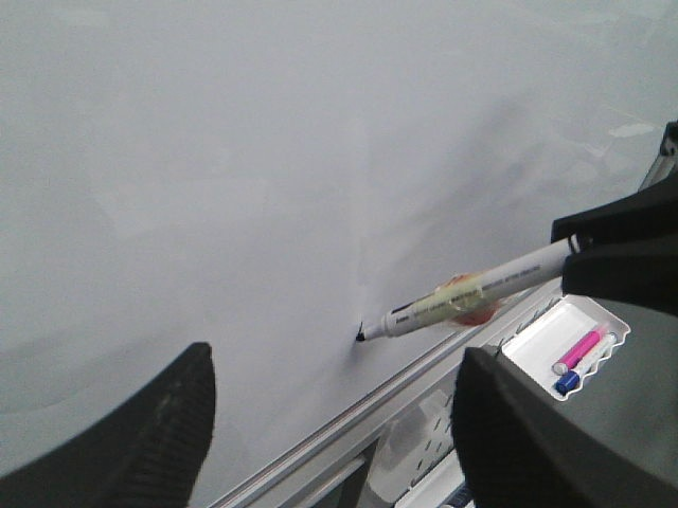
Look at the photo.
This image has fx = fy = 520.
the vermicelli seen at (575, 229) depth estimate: not found
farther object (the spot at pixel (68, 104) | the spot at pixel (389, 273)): the spot at pixel (389, 273)
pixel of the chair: can't see any chair
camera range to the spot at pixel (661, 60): 0.435m
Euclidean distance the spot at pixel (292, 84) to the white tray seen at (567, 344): 0.612m
